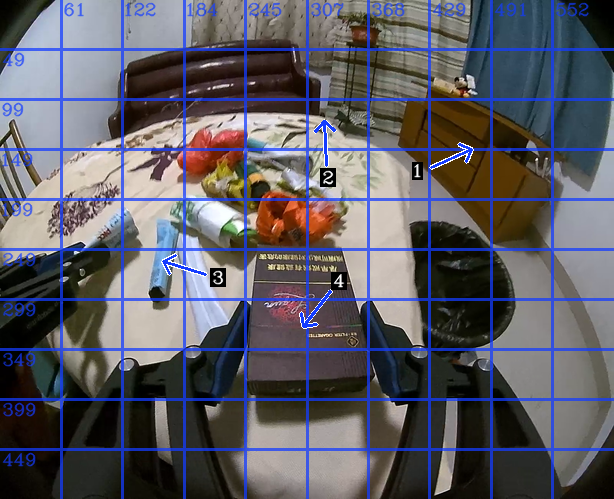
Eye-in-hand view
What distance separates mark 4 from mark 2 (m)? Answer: 0.527 m
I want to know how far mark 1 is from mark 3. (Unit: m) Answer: 1.622 m
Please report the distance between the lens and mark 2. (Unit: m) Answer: 0.507 m
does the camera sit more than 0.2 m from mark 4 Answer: no
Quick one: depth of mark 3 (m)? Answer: 0.149 m
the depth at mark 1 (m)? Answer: 1.126 m
